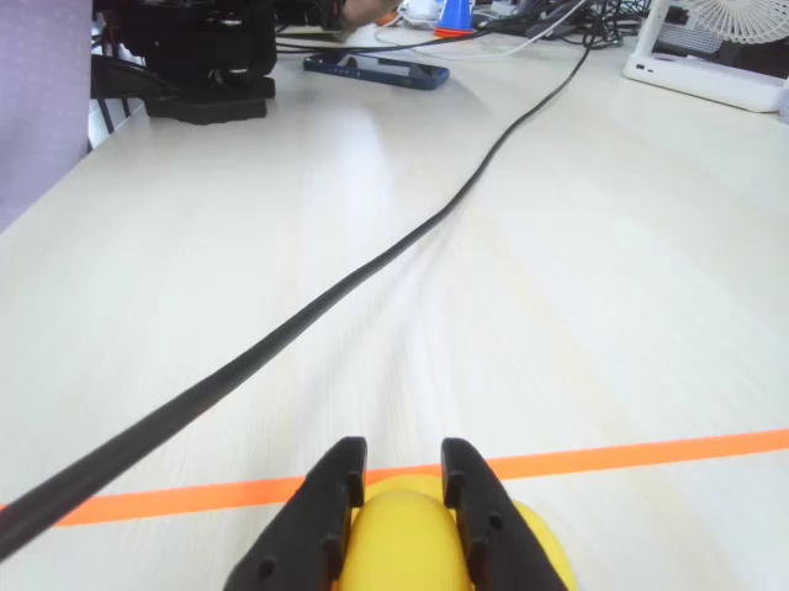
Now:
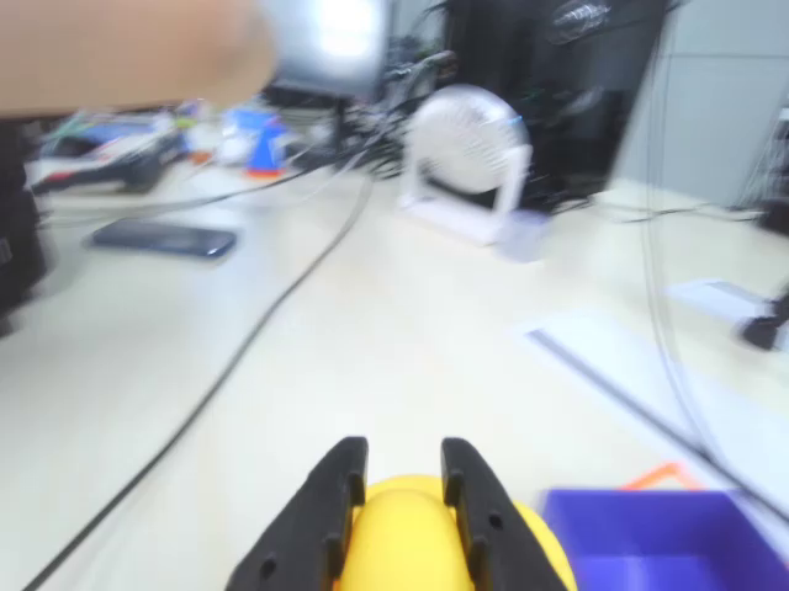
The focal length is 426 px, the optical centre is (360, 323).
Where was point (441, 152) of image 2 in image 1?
out of view
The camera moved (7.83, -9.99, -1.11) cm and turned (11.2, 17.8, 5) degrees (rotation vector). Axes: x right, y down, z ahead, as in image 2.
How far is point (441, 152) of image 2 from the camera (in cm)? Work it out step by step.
Match in image 1: out of view, so can't triangulate
Depth ≈ 69.2 cm
